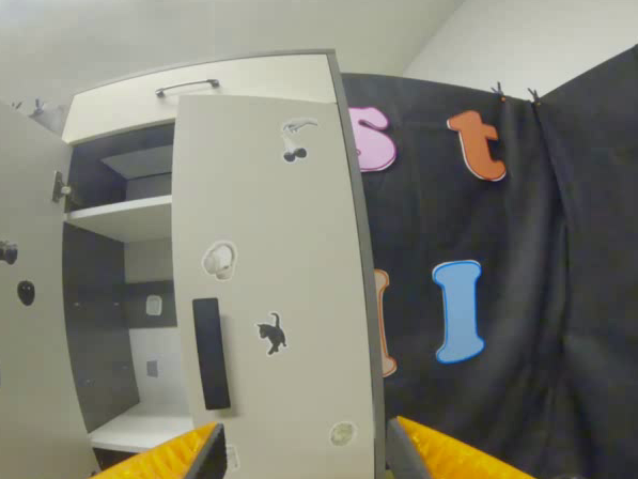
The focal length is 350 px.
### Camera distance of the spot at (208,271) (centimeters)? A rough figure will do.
approximately 40 centimeters

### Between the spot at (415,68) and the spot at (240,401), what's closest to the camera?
the spot at (240,401)

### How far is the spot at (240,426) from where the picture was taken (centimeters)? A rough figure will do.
approximately 37 centimeters

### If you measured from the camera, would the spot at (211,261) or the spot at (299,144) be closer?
the spot at (211,261)

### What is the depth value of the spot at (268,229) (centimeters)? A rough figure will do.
approximately 43 centimeters

